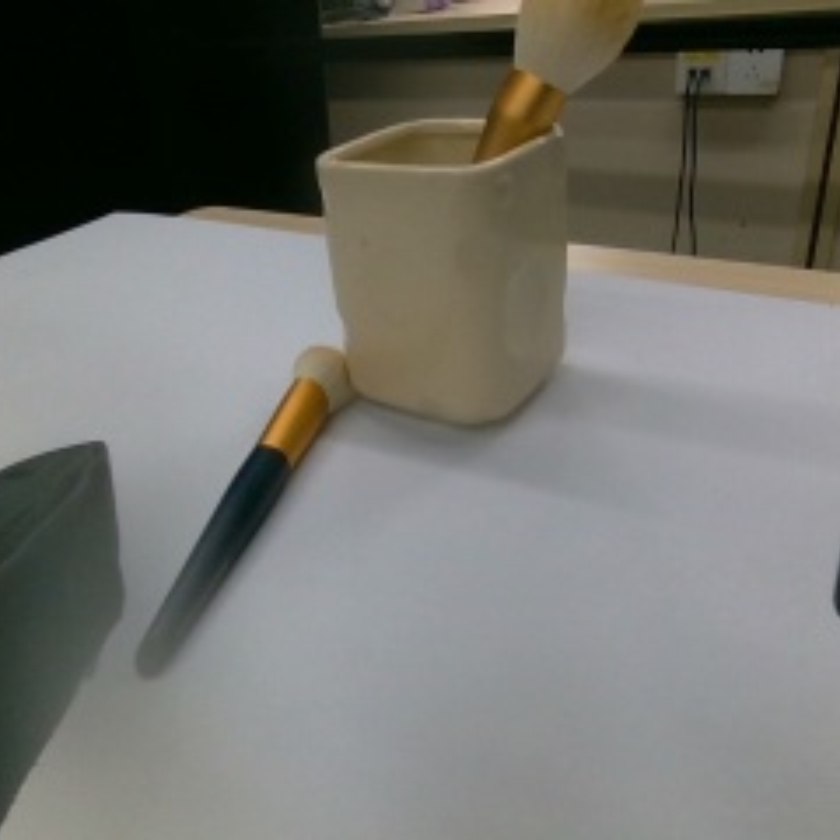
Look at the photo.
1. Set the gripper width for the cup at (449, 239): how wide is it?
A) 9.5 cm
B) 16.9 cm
A
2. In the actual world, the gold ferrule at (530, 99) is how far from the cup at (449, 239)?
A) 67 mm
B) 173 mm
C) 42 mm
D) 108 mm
A
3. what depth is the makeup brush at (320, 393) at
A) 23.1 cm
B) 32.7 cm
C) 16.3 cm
B
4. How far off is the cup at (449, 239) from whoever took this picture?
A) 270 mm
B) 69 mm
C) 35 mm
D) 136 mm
A
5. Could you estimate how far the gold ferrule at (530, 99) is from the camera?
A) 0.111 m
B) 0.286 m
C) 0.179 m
B
